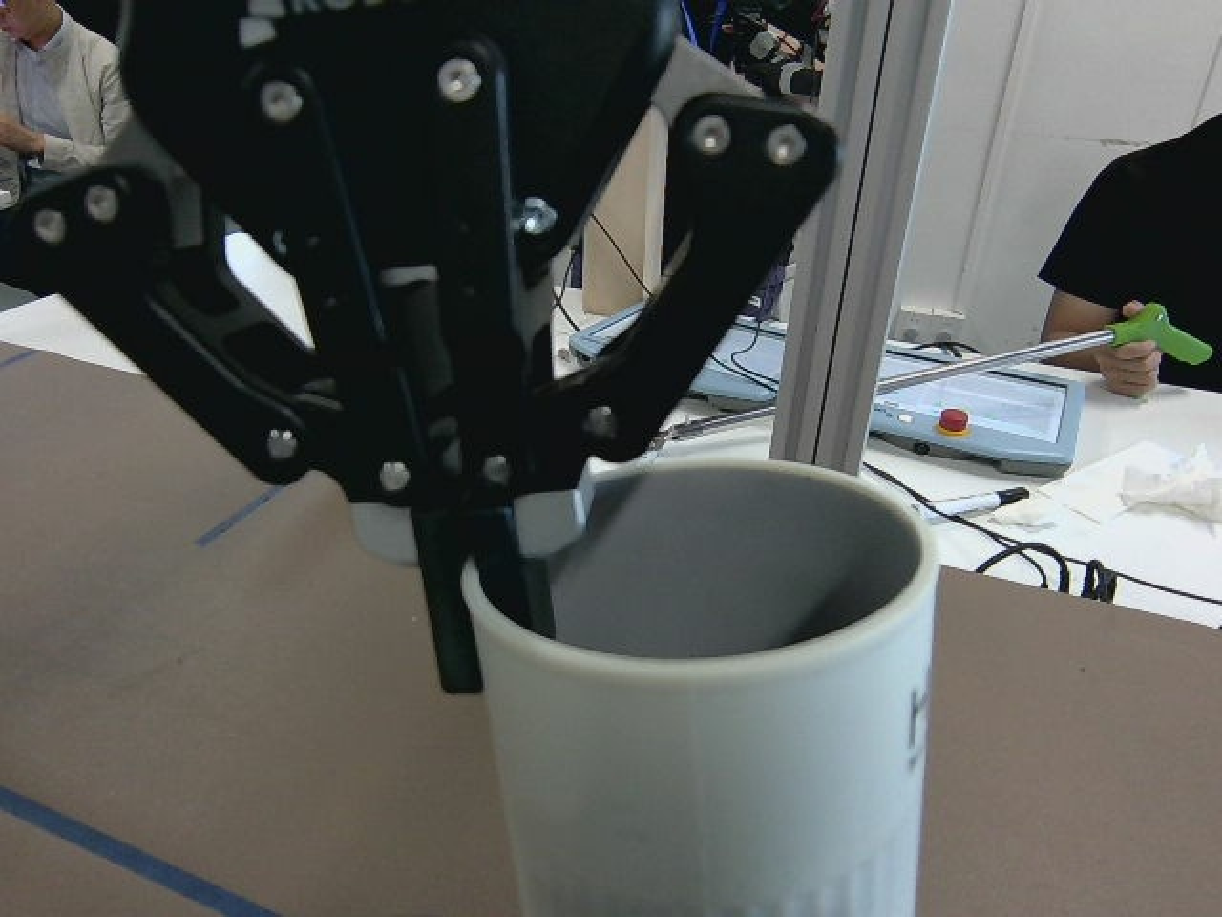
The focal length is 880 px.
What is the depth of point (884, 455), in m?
0.965
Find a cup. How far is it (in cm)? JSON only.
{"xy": [726, 763], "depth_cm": 14.3}
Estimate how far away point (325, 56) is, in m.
0.137
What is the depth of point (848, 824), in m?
0.154
